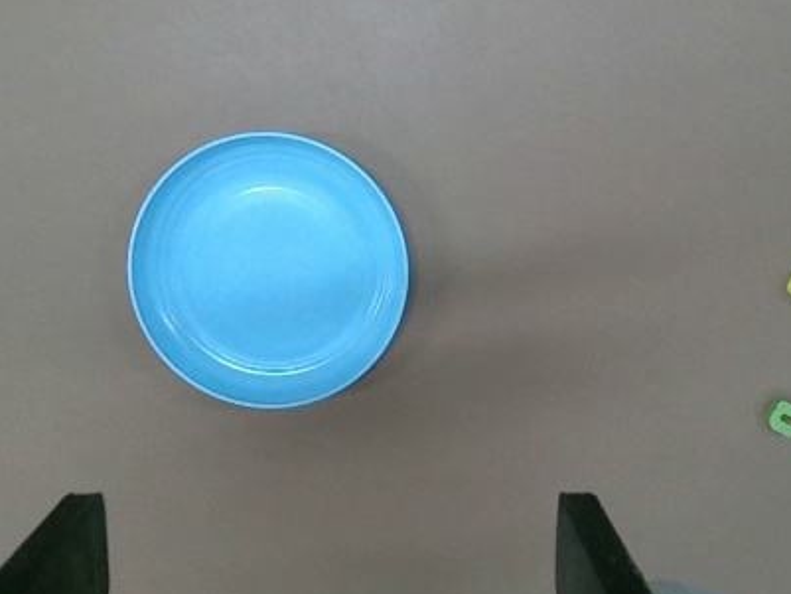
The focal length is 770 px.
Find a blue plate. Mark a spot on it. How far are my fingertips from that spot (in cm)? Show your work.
Where the fingertips would meet: pixel (334, 509), depth: about 16.4 cm
Blue plate: pixel (269, 249), depth: about 55.4 cm
Ahead = object depth - fingertip depth = 55.4 - 16.4 = 39.0 cm
Right of the fingertips: about -7.2 cm
Down from the fingertips: about -4.1 cm
Straight-line distance = sqrt(ahead^2 + right^2 + down^2) = sqrt(39.0^2 + (-7.2)^2 + (-4.1)^2) = 39.9 cm
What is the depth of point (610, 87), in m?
0.542
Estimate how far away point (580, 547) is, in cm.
13.1
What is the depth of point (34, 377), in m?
0.571
